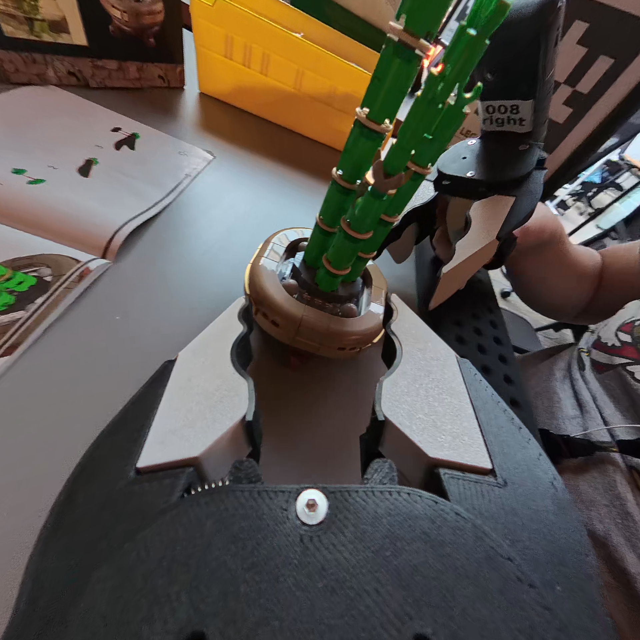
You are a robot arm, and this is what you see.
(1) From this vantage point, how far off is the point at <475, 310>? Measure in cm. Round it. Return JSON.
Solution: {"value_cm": 28}
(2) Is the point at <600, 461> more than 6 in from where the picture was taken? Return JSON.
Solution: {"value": true}
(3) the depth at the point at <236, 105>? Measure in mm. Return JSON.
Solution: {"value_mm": 394}
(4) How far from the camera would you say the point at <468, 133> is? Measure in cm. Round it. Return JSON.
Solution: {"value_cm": 51}
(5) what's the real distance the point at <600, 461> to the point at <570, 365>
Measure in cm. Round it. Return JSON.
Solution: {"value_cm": 10}
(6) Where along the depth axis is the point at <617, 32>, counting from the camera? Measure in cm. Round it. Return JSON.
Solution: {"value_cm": 35}
